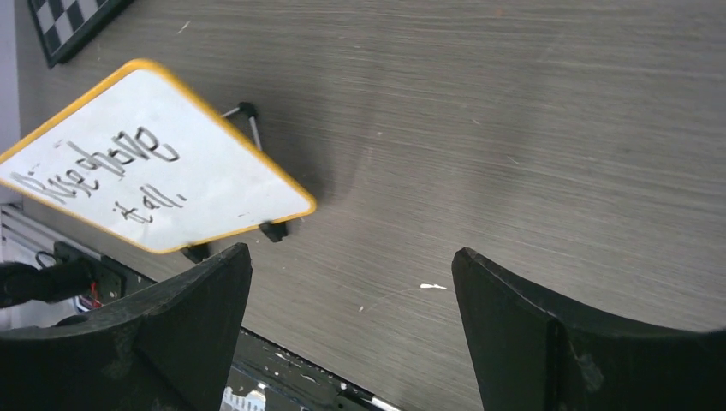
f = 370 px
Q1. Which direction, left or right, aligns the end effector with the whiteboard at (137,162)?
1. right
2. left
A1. 2

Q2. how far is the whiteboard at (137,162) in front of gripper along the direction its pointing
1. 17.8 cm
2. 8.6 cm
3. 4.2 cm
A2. 1

